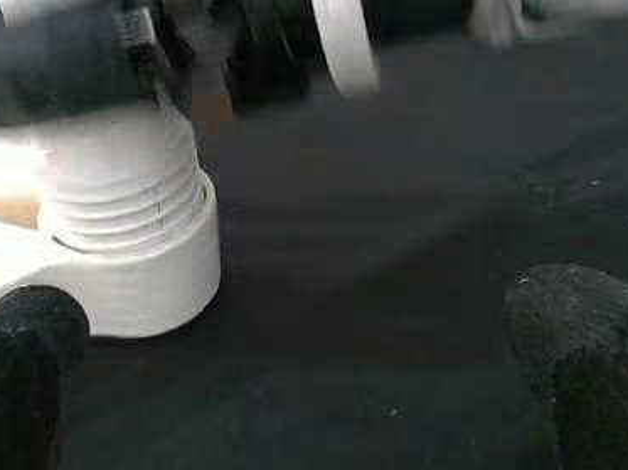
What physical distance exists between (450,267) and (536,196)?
0.069 m

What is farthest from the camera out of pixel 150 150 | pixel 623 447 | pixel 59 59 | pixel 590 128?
pixel 590 128

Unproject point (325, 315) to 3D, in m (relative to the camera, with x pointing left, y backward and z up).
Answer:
(-0.004, -0.278, -0.032)

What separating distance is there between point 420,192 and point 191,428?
0.545 feet

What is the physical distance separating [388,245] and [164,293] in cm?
10.8

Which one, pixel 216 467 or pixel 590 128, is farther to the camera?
pixel 590 128

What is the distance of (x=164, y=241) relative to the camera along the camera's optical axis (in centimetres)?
24.0

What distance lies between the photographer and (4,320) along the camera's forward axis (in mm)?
81

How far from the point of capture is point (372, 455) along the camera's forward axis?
0.759 feet

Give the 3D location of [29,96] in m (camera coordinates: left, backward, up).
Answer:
(0.071, -0.165, 0.035)

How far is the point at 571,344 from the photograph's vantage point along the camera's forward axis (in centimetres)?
8.6

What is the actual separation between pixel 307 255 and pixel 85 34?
16.5 cm

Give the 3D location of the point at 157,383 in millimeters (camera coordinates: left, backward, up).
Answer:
(58, -251, -55)

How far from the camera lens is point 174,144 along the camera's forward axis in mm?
225

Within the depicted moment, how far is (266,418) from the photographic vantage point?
0.241 m

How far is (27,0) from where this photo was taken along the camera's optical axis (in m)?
0.176

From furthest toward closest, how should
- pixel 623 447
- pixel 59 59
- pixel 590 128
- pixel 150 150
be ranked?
1. pixel 590 128
2. pixel 150 150
3. pixel 59 59
4. pixel 623 447

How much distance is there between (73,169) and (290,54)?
86mm

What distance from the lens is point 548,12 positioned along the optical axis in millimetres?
158

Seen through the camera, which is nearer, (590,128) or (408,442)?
(408,442)

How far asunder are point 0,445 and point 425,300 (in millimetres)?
228

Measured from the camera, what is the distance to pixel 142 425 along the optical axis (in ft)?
0.783

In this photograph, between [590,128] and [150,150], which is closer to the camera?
[150,150]
